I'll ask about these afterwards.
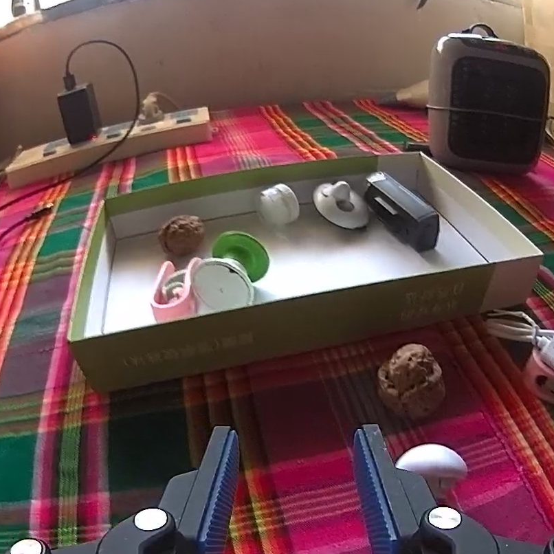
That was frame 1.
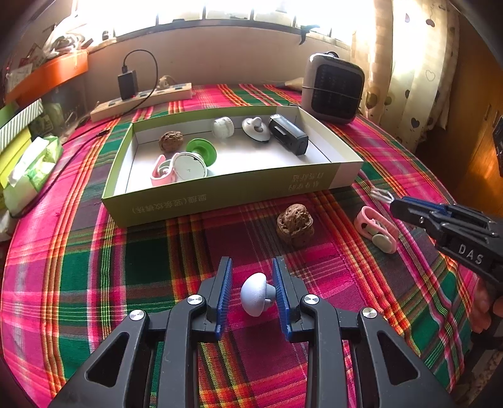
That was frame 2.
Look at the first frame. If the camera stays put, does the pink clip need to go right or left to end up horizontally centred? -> Right
